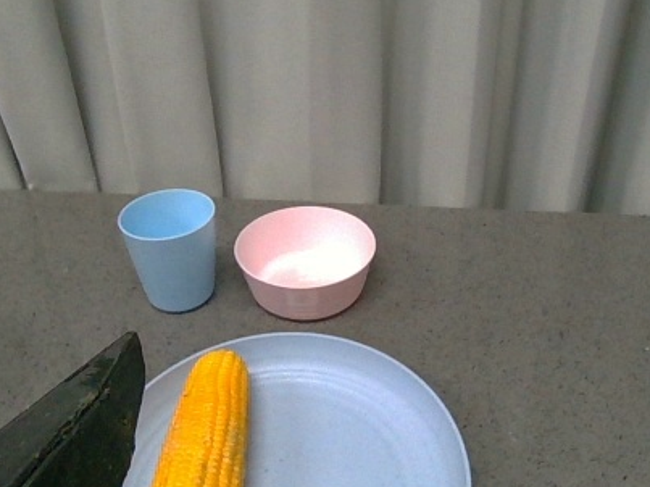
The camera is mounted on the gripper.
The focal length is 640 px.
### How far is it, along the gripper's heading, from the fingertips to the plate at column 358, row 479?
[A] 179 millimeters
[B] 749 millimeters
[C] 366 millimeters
A

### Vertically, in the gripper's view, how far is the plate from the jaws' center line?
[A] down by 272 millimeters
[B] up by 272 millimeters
A

